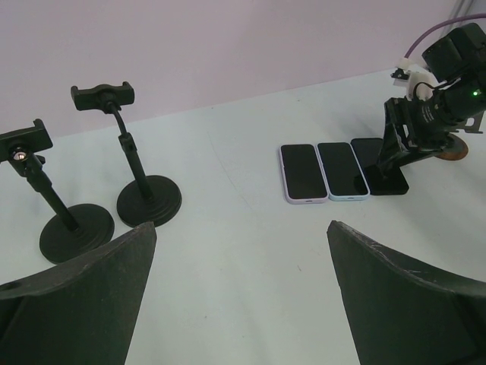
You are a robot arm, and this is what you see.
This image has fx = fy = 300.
Question: To grasp the black phone at (x=304, y=185), what opening width is needed (inches)? Use a full sentence.
Answer: The width across the black phone at (x=304, y=185) works out to 3.0 in.

Question: From where this photo was taken, how far away is the black phone at (x=304, y=185) (inches)? Use a full sentence.
Answer: From where the picture was taken, the black phone at (x=304, y=185) is about 21.4 in away.

Question: Estimate the distance that separates the black phone at (x=304, y=185) and the phone stand at (x=150, y=198). [inches] Use a full sentence.
Answer: A string stretched from the black phone at (x=304, y=185) to the phone stand at (x=150, y=198) would measure 10.8 in.

